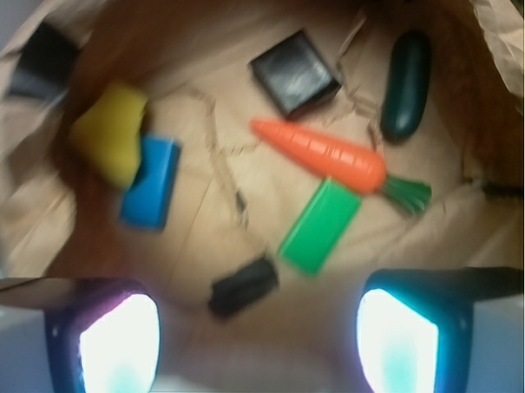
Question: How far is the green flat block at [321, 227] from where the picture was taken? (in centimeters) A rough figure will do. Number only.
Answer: 19

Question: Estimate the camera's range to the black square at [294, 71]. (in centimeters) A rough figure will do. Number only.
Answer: 18

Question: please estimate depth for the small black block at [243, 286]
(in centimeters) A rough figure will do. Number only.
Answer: 20

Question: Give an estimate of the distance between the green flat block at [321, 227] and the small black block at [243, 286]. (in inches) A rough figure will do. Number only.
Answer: 3

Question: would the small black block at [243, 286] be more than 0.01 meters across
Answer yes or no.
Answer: yes

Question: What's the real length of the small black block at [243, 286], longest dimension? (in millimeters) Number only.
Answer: 58

